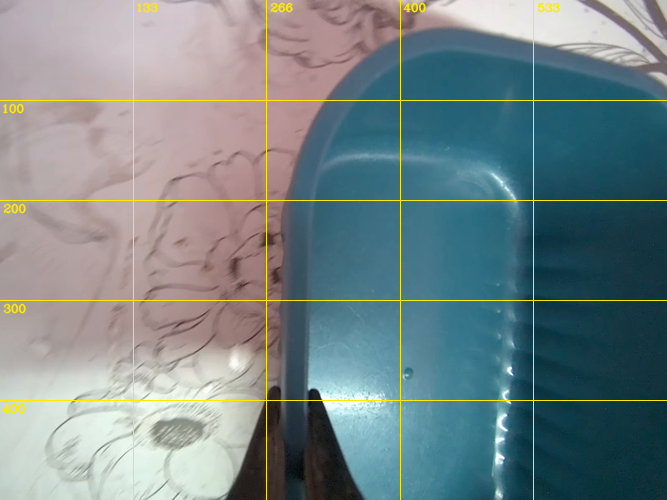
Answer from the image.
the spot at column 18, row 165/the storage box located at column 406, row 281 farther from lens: The storage box located at column 406, row 281
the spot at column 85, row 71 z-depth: 9.7 centimetres
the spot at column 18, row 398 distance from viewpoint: 9.8 centimetres
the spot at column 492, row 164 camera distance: 15.6 centimetres
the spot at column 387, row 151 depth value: 14.0 centimetres
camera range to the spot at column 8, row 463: 9.9 centimetres
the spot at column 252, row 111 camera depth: 12.3 centimetres
